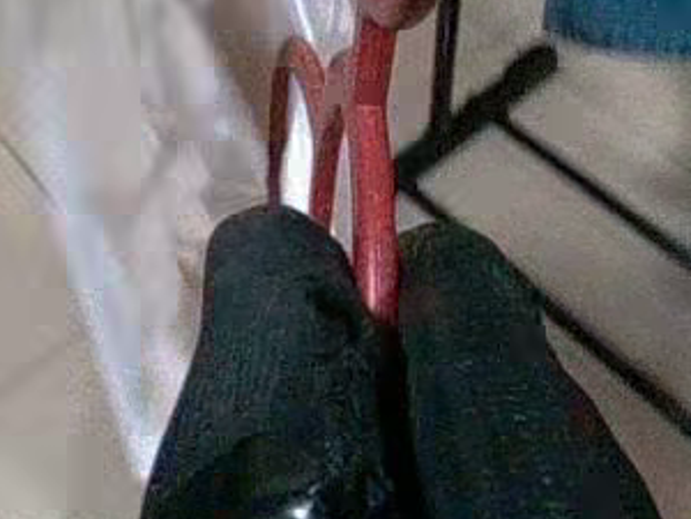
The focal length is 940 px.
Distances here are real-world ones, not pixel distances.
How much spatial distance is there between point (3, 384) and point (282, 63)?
78.4cm

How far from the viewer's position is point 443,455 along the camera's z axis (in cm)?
6.4

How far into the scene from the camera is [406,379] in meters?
0.072

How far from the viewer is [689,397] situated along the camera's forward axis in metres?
0.860

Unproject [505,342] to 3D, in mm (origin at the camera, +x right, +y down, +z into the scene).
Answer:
(12, 6, 71)

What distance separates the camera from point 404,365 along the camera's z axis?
7.3 centimetres

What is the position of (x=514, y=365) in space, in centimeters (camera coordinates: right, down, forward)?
(1.2, 0.8, 6.9)

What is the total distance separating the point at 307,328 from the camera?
0.070 m

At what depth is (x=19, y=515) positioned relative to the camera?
813 millimetres

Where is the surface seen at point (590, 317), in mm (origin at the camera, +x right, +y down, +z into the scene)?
(231, 53, 901)

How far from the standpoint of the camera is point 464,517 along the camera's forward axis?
2.39 inches

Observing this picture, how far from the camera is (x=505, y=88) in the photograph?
102.2cm

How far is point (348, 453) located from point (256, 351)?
0.48 inches

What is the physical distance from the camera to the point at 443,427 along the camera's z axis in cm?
6.6
